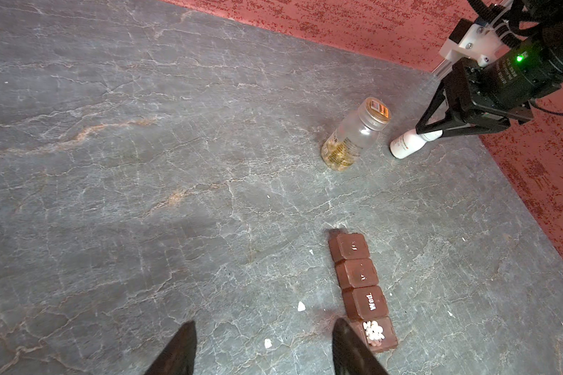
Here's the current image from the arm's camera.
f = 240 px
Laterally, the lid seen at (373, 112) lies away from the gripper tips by 13.6 centimetres to the right.
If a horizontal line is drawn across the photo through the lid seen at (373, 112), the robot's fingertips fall below it.
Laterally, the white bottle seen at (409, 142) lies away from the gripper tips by 24.7 centimetres to the right.
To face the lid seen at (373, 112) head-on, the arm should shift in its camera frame up.
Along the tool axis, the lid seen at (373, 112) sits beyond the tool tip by 24.2 centimetres.
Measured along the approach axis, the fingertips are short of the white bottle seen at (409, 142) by 33.4 centimetres.
